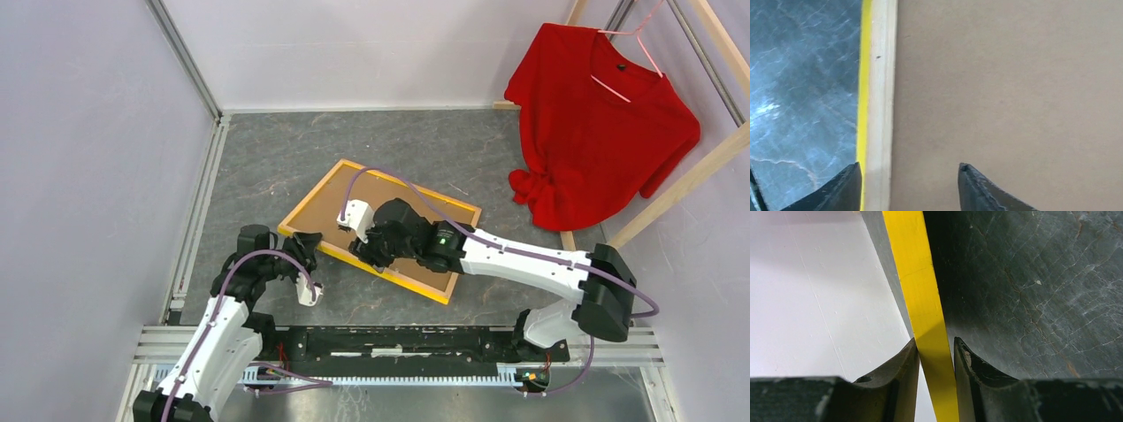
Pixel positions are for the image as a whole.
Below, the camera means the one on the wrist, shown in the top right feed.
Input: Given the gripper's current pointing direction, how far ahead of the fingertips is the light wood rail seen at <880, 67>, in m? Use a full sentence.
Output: Moving straight along its axis, the tool tip reaches the level of the light wood rail seen at <880, 67> after 0.059 m.
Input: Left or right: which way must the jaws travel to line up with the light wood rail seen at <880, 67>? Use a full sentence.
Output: The light wood rail seen at <880, 67> lies to the gripper's left.
